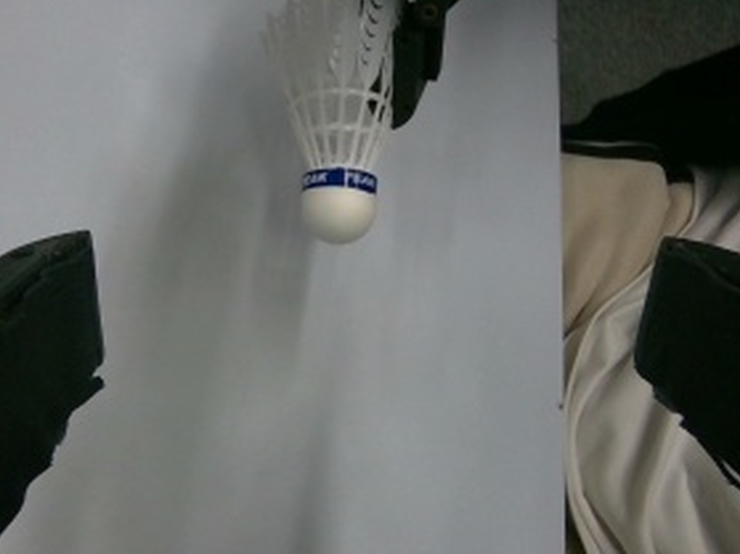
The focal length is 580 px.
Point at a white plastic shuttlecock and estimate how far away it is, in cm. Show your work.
Location: (330, 35)
Edges: (286, 107), (389, 112)
Apparent span = sqrt((389 - 286)^2 + (112 - 107)^2) = 103 px
True span ≈ 3.6 cm
Depth = focal length * true span / apparent span = 580 * 3.6 / 103 = 20.3 cm
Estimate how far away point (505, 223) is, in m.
0.283
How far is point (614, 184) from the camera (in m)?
0.347
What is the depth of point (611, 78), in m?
1.065
